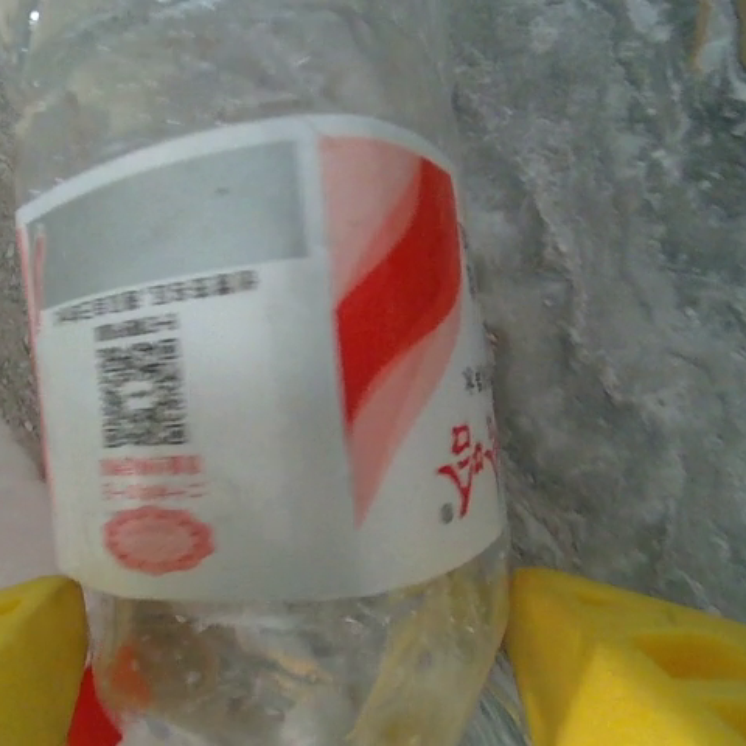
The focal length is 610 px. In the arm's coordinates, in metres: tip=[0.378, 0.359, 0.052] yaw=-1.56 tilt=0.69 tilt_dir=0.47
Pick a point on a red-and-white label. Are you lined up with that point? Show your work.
Red-and-white label: pixel (257, 358)
Where the gripper would land if it went straight down: (298, 603)
Gap right in the picture ≈ 0.008 m, ignoring height (the point only appears left of the landing spot because of the viewpoint)
Gap up in the picture ≈ 0.032 m
Picture right, in the arm's axes = (cos(yaw), sin(yaw)) = (cos(-1.56), sin(-1.56)) = (0.011, -1.000)
Picture up, in the arm's axes = (-sin(yaw), cos(yaw)) = (1.000, 0.011)
Move = gap right × picture right + gap up × picture up = 0.008 × (0.011, -1.000) + 0.032 × (1.000, 0.011) = (0.032, -0.008) m
Target = tip + move = (0.378, 0.359) + (0.032, -0.008) = (0.410, 0.351) m
Distance to move = √(0.032² + (-0.008)²) = 0.033 m
Lined up (within 0.02 m)? 0.033 ≥ 0.02, so no
